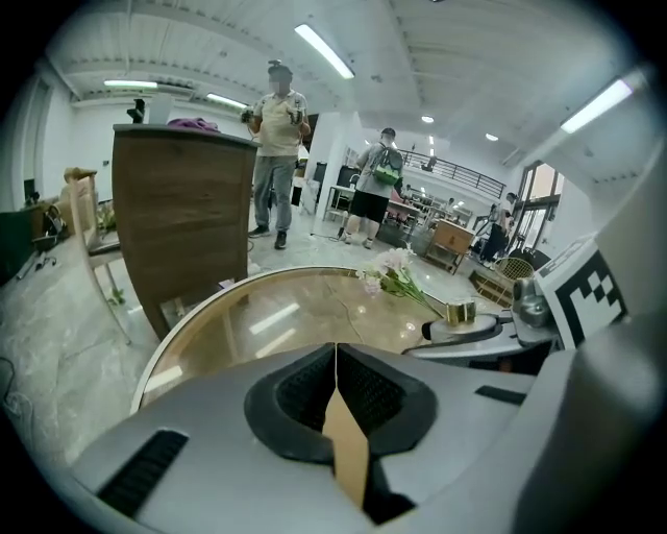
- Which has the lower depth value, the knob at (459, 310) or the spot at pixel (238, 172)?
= knob at (459, 310)
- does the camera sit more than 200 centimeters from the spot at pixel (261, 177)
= no
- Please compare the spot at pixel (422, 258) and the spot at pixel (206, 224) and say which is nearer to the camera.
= spot at pixel (206, 224)
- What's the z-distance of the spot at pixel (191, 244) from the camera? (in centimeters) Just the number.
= 42.1
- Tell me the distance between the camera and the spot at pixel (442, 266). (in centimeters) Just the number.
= 252.5
